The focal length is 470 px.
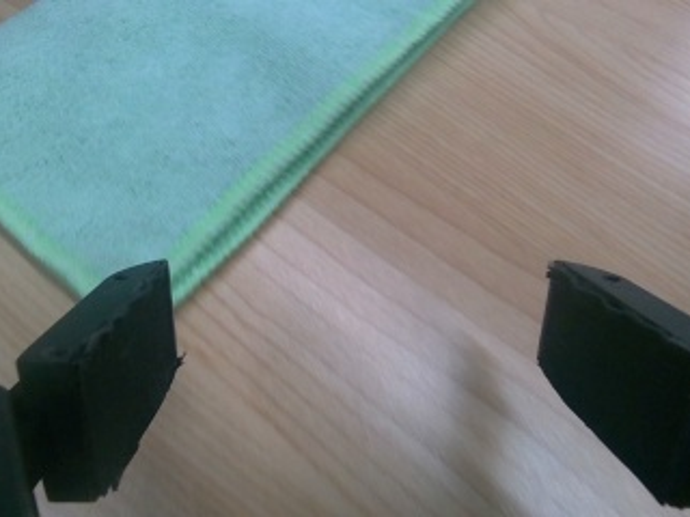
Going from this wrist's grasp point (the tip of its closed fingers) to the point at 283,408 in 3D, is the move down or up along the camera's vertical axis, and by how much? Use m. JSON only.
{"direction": "down", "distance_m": 0.032}

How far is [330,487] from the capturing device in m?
0.112

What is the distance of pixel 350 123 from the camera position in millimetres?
158

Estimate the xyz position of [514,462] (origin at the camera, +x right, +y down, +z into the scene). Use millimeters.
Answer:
(41, 50, 117)

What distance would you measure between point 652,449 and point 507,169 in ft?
0.325

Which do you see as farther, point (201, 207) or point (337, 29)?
point (337, 29)

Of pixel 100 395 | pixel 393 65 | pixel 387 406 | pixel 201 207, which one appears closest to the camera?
pixel 100 395

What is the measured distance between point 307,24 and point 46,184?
10.8 cm

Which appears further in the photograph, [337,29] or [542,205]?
[337,29]

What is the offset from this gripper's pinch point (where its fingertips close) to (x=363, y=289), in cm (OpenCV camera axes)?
(0.3, 0.2, 2.0)

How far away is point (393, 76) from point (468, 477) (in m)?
0.129

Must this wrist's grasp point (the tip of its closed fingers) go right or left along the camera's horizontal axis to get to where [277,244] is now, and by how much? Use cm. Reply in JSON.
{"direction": "left", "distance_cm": 2.2}

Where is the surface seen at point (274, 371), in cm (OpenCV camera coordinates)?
(-1.9, 3.0, 12.3)

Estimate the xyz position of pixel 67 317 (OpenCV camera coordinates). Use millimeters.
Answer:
(-42, 9, 68)

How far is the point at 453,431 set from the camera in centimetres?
11.9

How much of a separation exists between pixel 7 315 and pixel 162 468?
63mm

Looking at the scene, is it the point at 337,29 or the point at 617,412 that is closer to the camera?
the point at 617,412

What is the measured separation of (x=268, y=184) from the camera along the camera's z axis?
0.473ft

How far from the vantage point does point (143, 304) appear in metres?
0.076

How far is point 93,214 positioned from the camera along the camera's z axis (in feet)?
0.458

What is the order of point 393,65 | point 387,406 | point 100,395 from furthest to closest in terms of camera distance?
point 393,65, point 387,406, point 100,395

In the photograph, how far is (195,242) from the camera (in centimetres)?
13.5

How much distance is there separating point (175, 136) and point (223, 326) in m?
0.069

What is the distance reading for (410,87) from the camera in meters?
0.165

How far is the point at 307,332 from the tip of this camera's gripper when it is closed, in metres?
0.024

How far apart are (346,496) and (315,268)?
0.196 ft

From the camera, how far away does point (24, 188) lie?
141 millimetres
